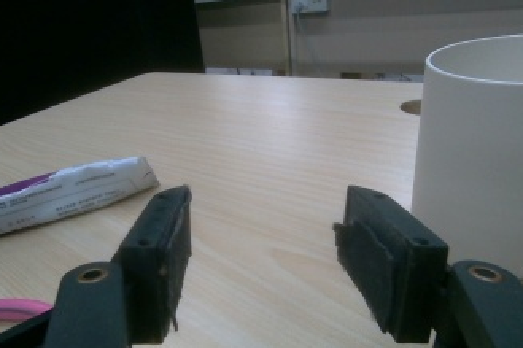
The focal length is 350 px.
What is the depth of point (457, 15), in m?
1.234
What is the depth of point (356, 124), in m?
0.342
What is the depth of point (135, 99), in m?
0.545
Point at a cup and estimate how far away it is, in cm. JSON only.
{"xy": [493, 193], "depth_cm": 14.0}
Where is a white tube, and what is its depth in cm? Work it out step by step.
Position in the image: (58, 194)
Opposite edges: (18, 183), (30, 224)
Span in pixels = √((30 - 18)² + (224 - 183)²) = 43 px
Physical span ≈ 3.3 cm
Distance from the camera = focal length × physical span / span in pixels = 350 × 3.3 / 43 = 26.9 cm
